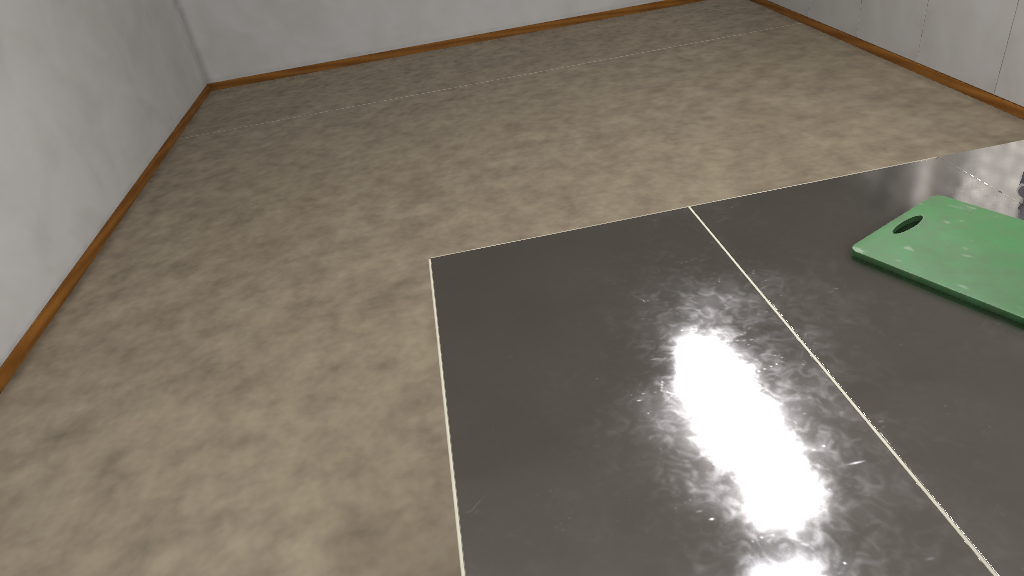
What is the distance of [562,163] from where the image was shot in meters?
3.510

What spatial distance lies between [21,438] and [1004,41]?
4.410 metres

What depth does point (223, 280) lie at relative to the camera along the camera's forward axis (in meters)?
2.994

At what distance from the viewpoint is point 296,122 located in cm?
463.1

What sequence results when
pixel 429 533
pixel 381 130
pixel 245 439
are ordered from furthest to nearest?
pixel 381 130 → pixel 245 439 → pixel 429 533

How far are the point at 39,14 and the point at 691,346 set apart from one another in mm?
3717

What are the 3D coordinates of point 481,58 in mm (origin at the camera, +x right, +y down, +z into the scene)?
(-236, -1777, 5290)

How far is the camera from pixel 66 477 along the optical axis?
2.117 metres

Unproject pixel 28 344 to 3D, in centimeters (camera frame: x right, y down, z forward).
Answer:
(-193.5, 22.6, 273.5)

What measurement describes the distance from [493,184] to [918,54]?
8.250 ft

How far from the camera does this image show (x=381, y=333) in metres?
2.512

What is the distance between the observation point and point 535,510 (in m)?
0.816

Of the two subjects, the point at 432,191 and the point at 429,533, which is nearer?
the point at 429,533

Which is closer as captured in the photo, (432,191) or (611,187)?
(611,187)

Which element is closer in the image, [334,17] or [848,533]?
[848,533]

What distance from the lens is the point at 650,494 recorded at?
0.812 m

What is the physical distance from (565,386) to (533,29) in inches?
207.27

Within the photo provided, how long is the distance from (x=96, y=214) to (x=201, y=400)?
171.3 centimetres

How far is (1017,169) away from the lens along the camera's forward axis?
130.7cm

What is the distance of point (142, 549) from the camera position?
184.9 centimetres

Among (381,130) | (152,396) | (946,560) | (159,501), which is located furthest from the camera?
(381,130)

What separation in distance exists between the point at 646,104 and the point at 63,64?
310.6cm

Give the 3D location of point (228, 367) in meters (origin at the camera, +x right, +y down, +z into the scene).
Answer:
(-1.024, 0.287, 2.469)
